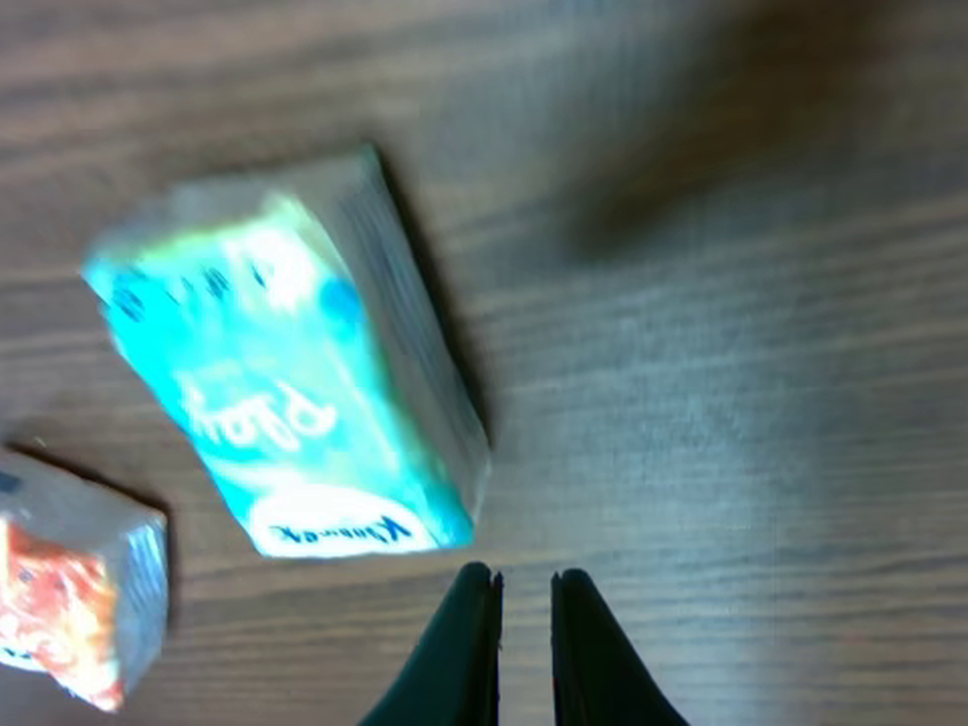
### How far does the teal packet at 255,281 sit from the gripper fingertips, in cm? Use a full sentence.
Measured from the fingertips, the teal packet at 255,281 is 6.2 cm away.

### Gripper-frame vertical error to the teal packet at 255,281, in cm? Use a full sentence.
The gripper's vertical error to the teal packet at 255,281, expressed in its own frame, is 4.2 cm up.

